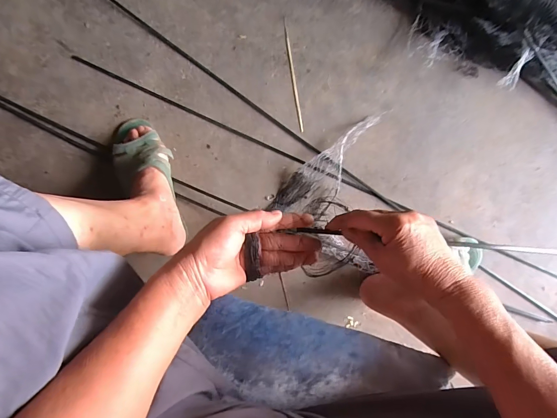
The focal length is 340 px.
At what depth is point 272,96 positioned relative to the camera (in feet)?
1.970

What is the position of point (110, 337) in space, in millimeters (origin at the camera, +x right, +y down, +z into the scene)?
(-133, 101, 270)

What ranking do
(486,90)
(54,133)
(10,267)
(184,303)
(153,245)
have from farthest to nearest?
(486,90)
(54,133)
(153,245)
(184,303)
(10,267)

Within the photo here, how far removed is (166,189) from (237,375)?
286 mm

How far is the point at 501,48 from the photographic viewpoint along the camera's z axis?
0.589 m

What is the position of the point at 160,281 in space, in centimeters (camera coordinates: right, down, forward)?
(-10.5, 6.5, 30.6)

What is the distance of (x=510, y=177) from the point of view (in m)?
0.640

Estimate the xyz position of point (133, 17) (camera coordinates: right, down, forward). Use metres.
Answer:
(-0.246, -0.325, 0.580)

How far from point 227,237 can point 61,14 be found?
1.751 ft

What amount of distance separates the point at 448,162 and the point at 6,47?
2.572 feet

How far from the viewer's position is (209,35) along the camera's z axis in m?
0.592

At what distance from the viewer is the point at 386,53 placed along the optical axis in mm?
619

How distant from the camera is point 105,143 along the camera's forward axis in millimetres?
585

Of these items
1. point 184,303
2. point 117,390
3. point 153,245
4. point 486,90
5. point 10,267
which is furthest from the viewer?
point 486,90

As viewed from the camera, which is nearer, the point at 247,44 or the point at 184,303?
the point at 184,303

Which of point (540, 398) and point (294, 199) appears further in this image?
point (294, 199)

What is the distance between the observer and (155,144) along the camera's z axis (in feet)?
1.820

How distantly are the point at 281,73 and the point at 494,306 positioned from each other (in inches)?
18.94

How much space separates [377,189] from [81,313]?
495 mm

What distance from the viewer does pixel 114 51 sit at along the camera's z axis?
1.901 ft

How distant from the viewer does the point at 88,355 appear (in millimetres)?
261

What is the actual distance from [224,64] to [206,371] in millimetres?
482

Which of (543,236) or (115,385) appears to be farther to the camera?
(543,236)
